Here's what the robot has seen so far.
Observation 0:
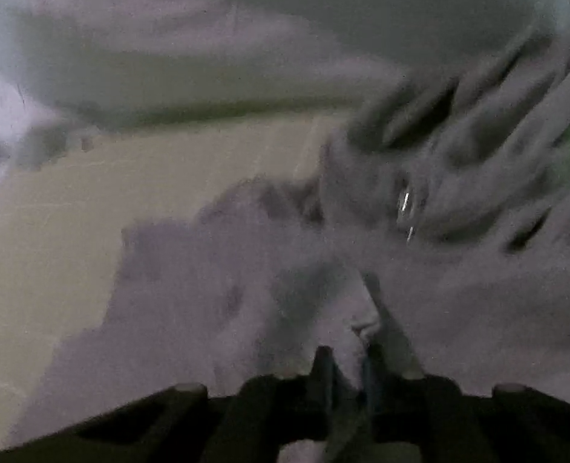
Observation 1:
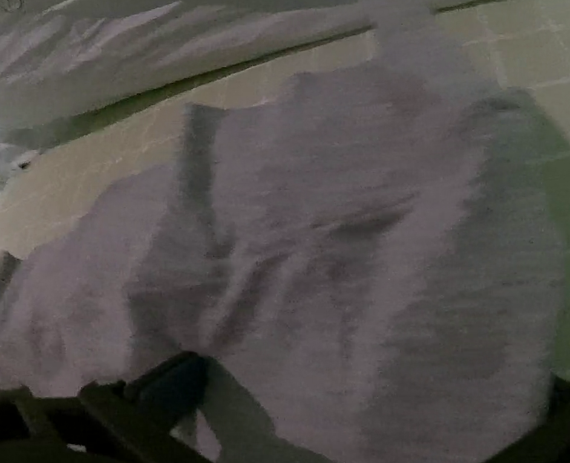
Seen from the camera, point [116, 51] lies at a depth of 362 millimetres.
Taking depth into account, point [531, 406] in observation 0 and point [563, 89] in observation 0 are 199 millimetres apart.
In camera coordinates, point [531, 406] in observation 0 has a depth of 69 millimetres.
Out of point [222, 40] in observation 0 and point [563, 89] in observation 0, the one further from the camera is point [222, 40] in observation 0.
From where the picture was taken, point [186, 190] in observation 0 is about 365 millimetres away.
